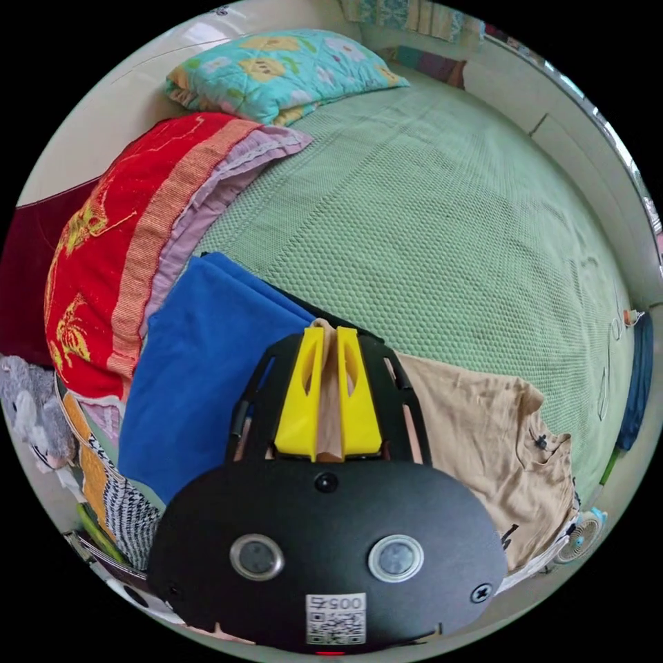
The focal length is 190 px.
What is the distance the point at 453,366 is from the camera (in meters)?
0.166

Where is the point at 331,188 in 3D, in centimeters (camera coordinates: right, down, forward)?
(-0.2, -18.4, 19.9)

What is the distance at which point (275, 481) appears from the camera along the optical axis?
4.4cm

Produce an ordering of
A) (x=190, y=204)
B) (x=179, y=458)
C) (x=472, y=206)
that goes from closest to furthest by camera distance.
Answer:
(x=179, y=458)
(x=190, y=204)
(x=472, y=206)

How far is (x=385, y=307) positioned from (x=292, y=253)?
0.113m

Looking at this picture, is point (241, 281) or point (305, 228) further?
point (305, 228)

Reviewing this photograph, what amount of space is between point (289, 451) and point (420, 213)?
25.9 cm

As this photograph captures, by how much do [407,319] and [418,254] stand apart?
0.075 metres

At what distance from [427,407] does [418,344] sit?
6.0cm

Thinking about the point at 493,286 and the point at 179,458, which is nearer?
the point at 179,458

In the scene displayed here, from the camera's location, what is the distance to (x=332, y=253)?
7.52 inches

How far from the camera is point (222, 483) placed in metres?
0.041

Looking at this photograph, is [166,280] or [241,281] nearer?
[241,281]

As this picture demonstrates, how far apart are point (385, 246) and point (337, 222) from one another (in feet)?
0.197

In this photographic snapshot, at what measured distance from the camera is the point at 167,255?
6.96 inches

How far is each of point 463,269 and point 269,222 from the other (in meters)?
0.232

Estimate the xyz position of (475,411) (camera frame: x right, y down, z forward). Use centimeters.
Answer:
(14.1, 7.5, 15.1)

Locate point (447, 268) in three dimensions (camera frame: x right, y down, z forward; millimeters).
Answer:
(125, -74, 183)

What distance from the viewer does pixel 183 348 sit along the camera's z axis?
140 millimetres

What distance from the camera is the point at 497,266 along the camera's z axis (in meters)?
0.178

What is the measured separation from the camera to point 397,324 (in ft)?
0.594

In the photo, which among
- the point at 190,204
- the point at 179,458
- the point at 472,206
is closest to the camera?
the point at 179,458

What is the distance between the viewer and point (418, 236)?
0.189m
